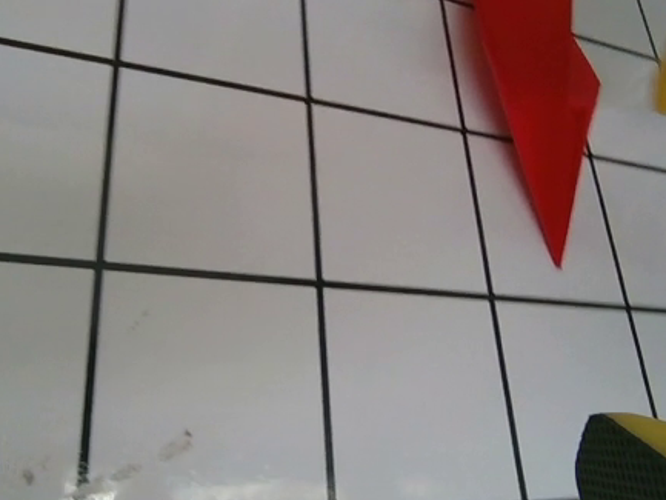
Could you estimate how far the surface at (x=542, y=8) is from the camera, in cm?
36.4 centimeters
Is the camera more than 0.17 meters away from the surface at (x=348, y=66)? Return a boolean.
True
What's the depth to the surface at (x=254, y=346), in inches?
10.3 inches
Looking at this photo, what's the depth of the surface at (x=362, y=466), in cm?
26.6 centimeters
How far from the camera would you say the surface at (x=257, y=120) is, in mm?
299 millimeters
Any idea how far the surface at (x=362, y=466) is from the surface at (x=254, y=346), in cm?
6.9 centimeters
